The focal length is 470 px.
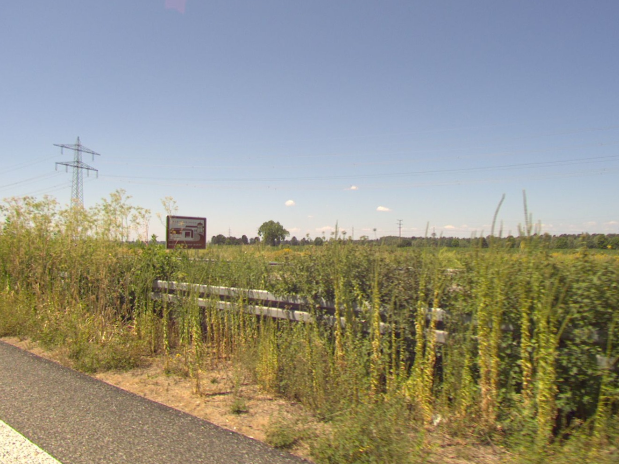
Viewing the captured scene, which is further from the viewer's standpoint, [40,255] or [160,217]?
[40,255]

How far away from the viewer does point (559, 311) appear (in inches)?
137

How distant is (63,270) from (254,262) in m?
3.79

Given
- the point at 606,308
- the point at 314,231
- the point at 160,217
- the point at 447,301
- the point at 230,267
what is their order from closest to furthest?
the point at 606,308 → the point at 447,301 → the point at 314,231 → the point at 230,267 → the point at 160,217

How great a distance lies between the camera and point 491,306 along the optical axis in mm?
3982

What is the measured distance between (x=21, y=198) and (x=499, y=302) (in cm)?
858

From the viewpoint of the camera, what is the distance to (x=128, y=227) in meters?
6.46

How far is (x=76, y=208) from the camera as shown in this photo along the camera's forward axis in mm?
8225

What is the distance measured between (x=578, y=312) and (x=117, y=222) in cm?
599

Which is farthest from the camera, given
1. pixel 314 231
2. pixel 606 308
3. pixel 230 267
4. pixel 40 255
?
pixel 40 255

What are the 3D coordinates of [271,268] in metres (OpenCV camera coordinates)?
(-0.46, 0.42, 5.51)

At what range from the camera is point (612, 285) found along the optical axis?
3.42 m

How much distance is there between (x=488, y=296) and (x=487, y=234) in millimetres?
680

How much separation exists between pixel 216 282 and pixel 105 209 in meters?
2.46

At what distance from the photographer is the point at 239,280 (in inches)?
236

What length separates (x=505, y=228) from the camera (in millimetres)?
3658

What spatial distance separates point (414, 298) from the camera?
4357 millimetres

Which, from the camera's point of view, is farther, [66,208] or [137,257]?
[66,208]

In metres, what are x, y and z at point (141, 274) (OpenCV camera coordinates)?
(-2.48, 0.61, 6.68)

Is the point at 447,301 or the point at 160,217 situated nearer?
the point at 447,301

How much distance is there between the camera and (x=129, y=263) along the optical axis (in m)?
7.13

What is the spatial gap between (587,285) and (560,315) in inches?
10.8

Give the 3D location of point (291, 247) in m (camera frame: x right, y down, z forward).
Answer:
(-0.23, 0.19, 5.95)
